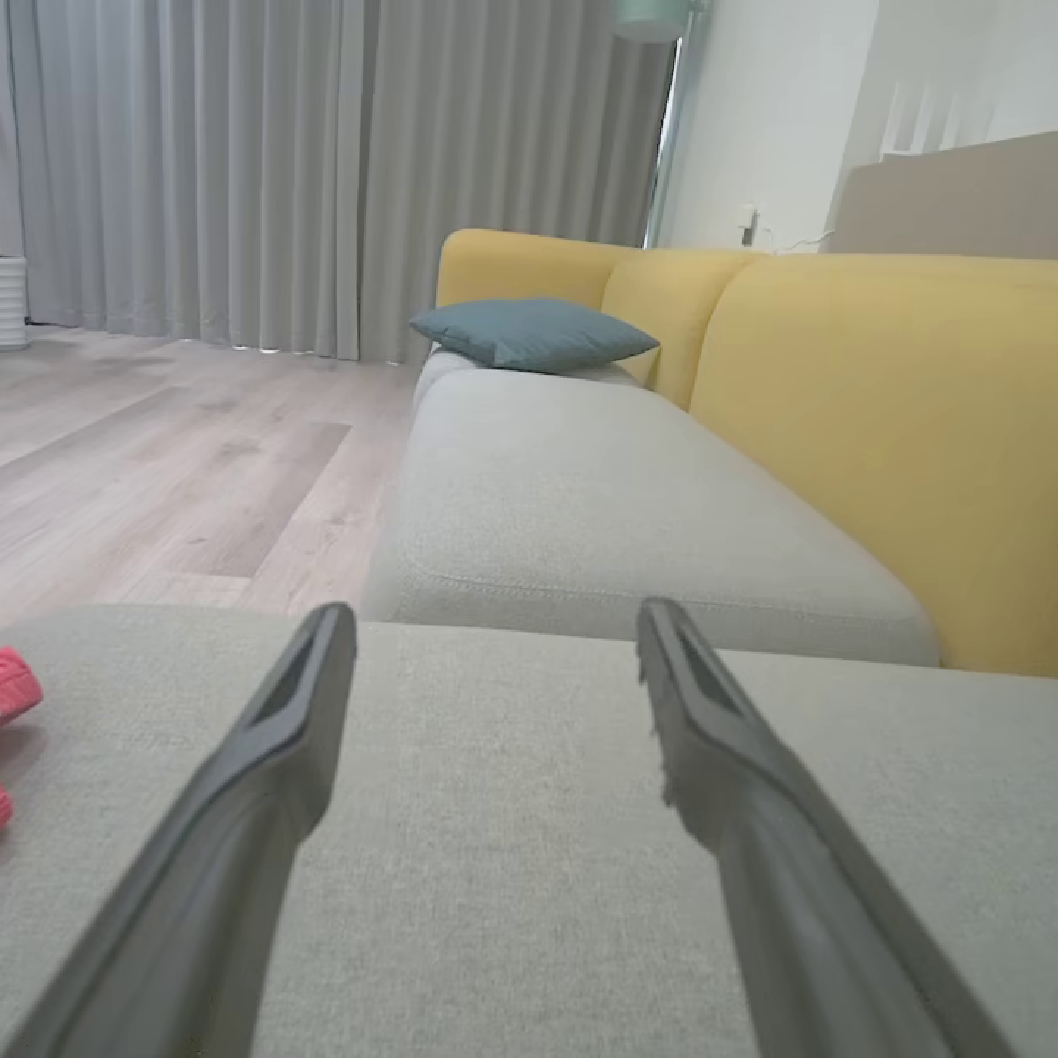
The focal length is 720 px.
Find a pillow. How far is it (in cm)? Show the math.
Location: (513, 332)
Edge pixels: (425, 335), (650, 335)
Span in pixels = 650 - 425 = 225 px
Actual span ≈ 57.0 cm
Distance from the camera = focal length × actual span / span in pixels = 720 × 57.0 / 225 = 182.4 cm
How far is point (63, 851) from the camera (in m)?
0.277
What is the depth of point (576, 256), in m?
2.726
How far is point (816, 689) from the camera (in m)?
0.452
